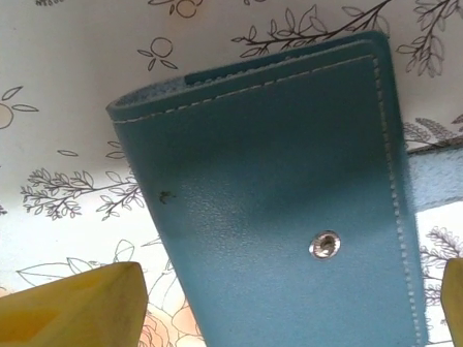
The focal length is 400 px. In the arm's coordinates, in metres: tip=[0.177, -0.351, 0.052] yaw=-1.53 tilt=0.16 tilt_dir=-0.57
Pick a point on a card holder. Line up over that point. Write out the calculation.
Card holder: pixel (273, 202)
Where the gripper would land: (287, 235)
Gap right in the picture ≈ -0.004 m
Gap up in the picture ≈ 0.010 m
Picture right, in the arm's axes = (cos(yaw), sin(yaw)) = (cos(-1.53), sin(-1.53)) = (0.041, -0.999)
Picture up, in the arm's axes = (-sin(yaw), cos(yaw)) = (0.999, 0.041)
Move = gap right × picture right + gap up × picture up = -0.004 × (0.041, -0.999) + 0.010 × (0.999, 0.041) = (0.010, 0.004) m
Goal = tip + move = (0.177, -0.351) + (0.010, 0.004) = (0.187, -0.347) m
Distance to move = √(0.010² + 0.004²) = 0.011 m
Lined up before the move (within 0.02 m)? 0.011 < 0.02, so yes
